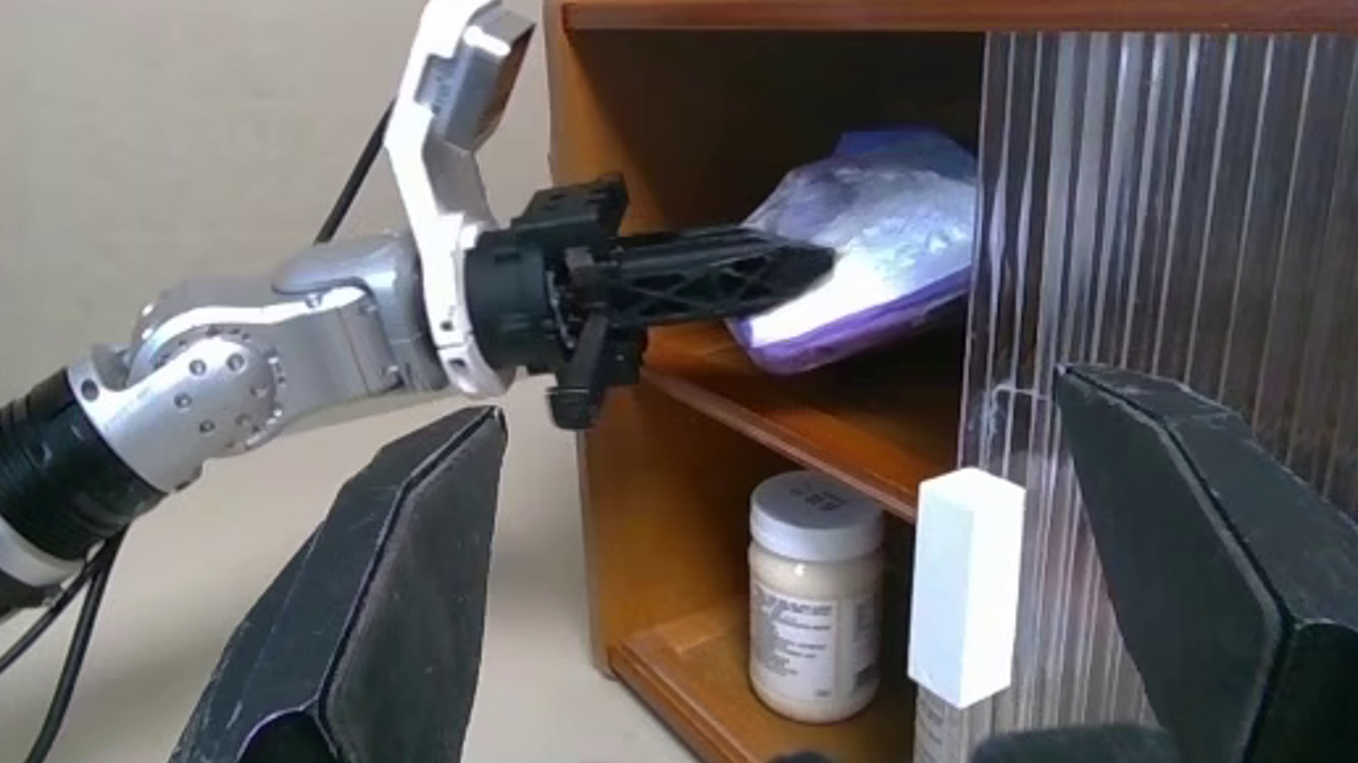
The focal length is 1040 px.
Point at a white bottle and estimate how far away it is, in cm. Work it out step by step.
Pixel: (817, 559)
Edge pixels: (751, 597), (880, 597)
Span in pixels = 880 − 751 = 129 px
Real span ≈ 5.0 cm
Depth = focal length × real span / span in pixels = 1040 × 5.0 / 129 = 40.3 cm
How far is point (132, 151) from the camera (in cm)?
72.4
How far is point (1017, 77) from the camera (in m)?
0.243
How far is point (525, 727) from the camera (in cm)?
43.1
